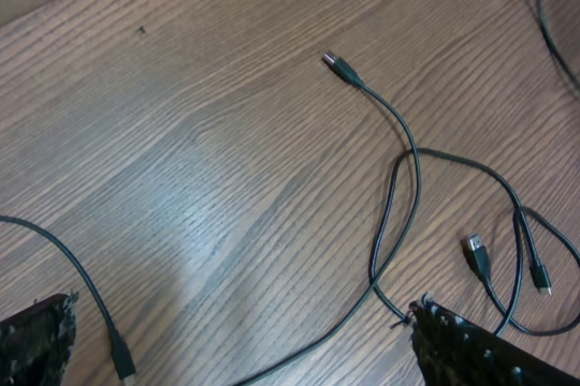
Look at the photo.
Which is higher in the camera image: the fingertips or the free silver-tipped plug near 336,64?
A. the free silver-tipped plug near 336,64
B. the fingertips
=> A
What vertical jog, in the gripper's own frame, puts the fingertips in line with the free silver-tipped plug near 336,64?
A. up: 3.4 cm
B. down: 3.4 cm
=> A
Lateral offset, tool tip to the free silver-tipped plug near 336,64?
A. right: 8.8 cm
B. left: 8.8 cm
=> A
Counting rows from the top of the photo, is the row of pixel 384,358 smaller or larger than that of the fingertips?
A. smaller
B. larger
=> B
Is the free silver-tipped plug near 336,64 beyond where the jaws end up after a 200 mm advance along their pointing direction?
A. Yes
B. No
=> A
